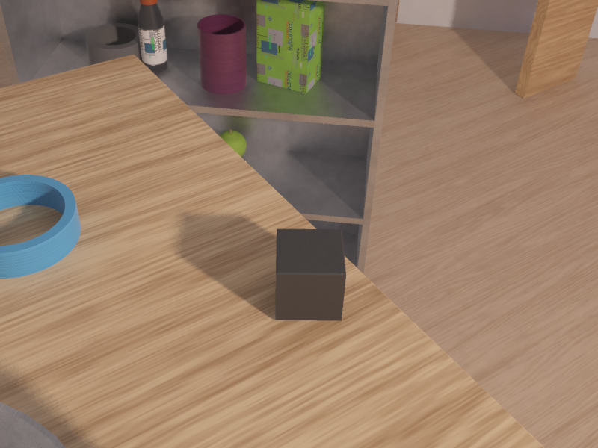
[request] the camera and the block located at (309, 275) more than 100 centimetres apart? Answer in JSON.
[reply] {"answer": false}
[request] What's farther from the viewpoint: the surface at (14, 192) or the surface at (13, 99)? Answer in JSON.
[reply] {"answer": "surface at (13, 99)"}
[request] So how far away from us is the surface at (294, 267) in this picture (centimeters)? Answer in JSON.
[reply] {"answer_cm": 46.7}
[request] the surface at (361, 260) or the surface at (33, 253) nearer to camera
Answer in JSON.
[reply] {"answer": "surface at (33, 253)"}
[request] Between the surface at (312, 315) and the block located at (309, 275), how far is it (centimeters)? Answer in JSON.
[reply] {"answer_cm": 3.8}
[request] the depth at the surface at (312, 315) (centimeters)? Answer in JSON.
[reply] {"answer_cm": 48.8}
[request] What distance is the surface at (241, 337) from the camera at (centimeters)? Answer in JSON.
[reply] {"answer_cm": 47.9}
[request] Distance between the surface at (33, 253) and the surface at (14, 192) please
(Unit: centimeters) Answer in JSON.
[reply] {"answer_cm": 8.3}
